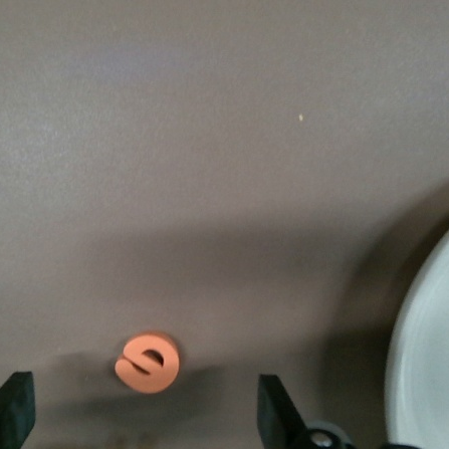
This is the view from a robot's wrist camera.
What side-to-side motion aligns the claw with the plate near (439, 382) in mm? Roughly is fine. Digits only. Count right as positive.
127

How far away does the plate sit from the point where this was shot in mm? Roughly is fine. Digits only.
169

